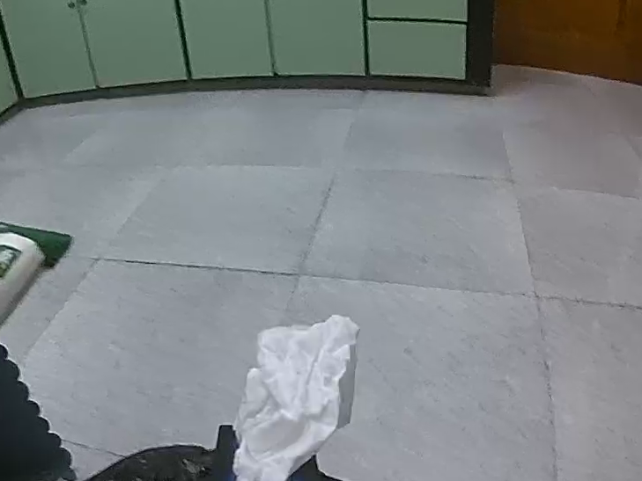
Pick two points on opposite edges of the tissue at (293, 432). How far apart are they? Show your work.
Actual size ≈ 1.9 cm
Edge pixels: (237, 417), (325, 441)
Apparent size = √((325 - 237)² + (441 - 417)²) = 91 px
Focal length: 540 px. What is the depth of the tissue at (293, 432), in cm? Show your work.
Depth = focal length · actual size / apparent size = 540 · 1.9 / 91 = 11.3 cm
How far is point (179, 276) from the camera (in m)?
1.17
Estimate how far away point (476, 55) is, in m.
1.74
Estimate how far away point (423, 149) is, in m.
1.52
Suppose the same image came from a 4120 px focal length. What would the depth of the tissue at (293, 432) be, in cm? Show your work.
Depth = focal length · actual size / apparent size = 4120 · 1.9 / 91 = 86.0 cm
